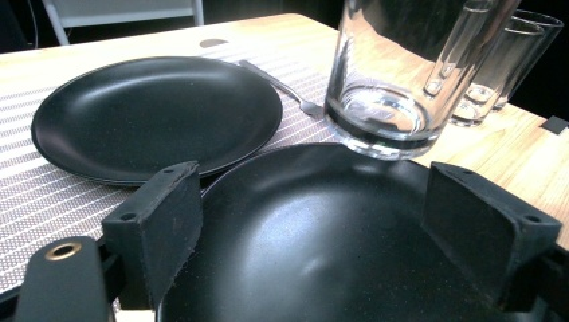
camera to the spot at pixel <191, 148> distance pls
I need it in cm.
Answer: 25.6 centimetres
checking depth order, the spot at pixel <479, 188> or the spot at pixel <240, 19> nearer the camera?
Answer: the spot at pixel <479, 188>
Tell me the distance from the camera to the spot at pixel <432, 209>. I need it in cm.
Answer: 9.3 centimetres
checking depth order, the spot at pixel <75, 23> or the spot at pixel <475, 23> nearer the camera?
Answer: the spot at pixel <475, 23>
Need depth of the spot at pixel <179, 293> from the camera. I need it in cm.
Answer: 13.9 centimetres
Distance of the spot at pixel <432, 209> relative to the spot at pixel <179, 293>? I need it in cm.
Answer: 11.9 centimetres
